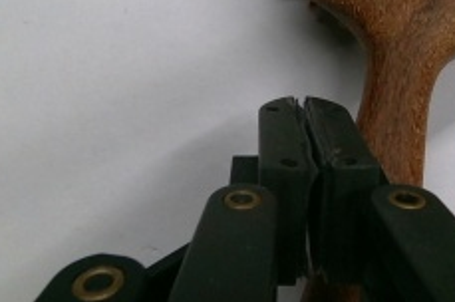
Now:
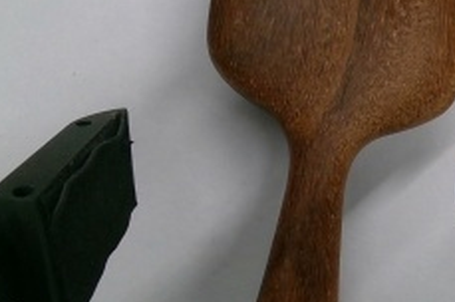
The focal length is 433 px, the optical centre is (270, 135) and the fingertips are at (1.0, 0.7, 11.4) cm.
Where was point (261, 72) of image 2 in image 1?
out of view
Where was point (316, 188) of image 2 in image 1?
[401, 96]
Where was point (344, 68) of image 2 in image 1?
out of view
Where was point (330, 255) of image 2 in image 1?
[415, 173]
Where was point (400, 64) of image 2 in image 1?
out of view
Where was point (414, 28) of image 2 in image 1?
out of view
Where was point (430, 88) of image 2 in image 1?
out of view
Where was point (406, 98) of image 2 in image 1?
out of view
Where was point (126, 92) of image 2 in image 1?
out of view
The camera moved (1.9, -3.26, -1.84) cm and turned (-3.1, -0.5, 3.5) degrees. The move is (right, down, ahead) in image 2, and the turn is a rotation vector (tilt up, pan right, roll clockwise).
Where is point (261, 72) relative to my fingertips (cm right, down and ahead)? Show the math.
Match in image 1: out of view, so can't triangulate
Depth by eye ≈ 12.7 cm
Right of the camera = (x - centre x) · depth / focal length = (261 - 270) · 12.7 / 433 = -0.3 cm
Down from the camera = (y - centre y) · depth / focal length = (72 - 135) · 12.7 / 433 = -1.8 cm
Offset = (right, down, depth) - fingertips = (-0.3, -1.8, 12.7) - (1.0, 0.7, 11.4) = (-1.3, -2.5, 1.3) cm
Would the fingertips close on that exact spot? no
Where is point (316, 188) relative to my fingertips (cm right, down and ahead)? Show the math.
Match in image 1: (401, 96)
Lens distortion: small
Without the rotation = (401, 96) rotated by (3.1, 0.5, -3.5) degrees = (403, 64)
Shift in y = 64 - 188 = -124 px
Pixels from centre = 64 - 135 = -71 px
Depth = (focal length · move down - pixels from centre · move ahead) / shift = (433 · (-3.26) - (-71) · (-1.84)) / (-124) = (-1411.58 - 130.64) / (-124) = -1542.22 / (-124) = 12.4 cm
Right of the camera = (x - centre x) · depth / focal length = (316 - 270) · 12.4 / 433 = 1.3 cm
Down from the camera = (y - centre y) · depth / focal length = (188 - 135) · 12.4 / 433 = 1.5 cm
Offset = (right, down, depth) - fingertips = (1.3, 1.5, 12.4) - (1.0, 0.7, 11.4) = (0.3, 0.8, 1.0) cm
Would the fingertips close on that exact spot? maybe
